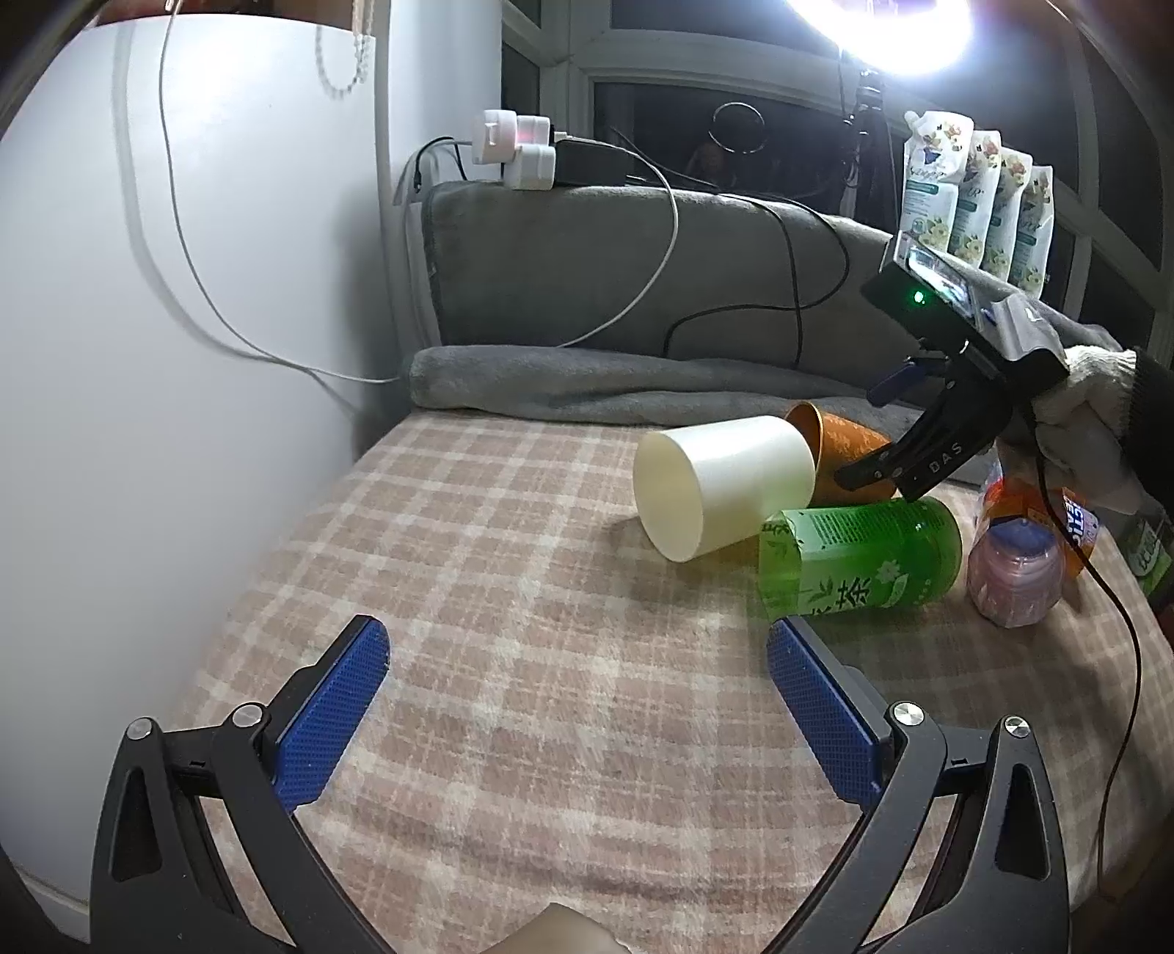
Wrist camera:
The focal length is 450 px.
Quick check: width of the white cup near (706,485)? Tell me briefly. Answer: roughly 0.064 metres
